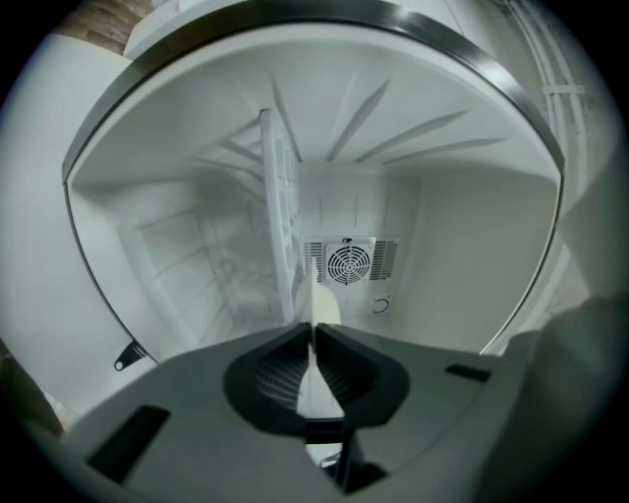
Report the depth value at the surface at 226,274. Give it in cm. No need to be exact. Answer: 27
quick check: the surface at 234,301 or the surface at 191,345 closer to cam? Answer: surface at 191,345
Tell me how far into the scene the surface at 314,213 sits, measured from the camera. Give it in cm. No need to be exact. Answer: 24
